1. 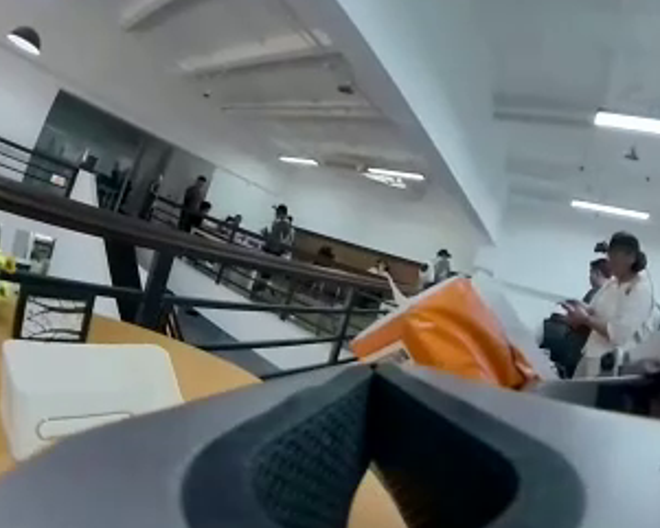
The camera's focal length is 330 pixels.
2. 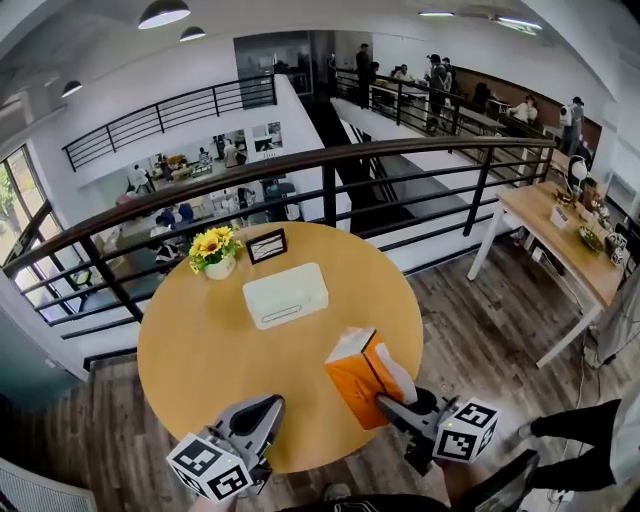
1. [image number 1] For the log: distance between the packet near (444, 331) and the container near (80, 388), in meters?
About 0.46 m.
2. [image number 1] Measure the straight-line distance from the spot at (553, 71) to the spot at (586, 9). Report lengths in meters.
About 0.78 m.
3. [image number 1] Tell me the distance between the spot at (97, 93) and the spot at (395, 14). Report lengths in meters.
About 4.66 m.
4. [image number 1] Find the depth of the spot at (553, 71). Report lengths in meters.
About 2.32 m.
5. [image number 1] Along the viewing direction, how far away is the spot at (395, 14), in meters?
About 1.31 m.
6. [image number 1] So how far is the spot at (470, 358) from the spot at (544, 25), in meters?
About 3.06 m.
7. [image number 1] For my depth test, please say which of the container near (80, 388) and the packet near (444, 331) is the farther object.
The container.
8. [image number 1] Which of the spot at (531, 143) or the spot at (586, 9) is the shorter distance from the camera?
The spot at (586, 9).
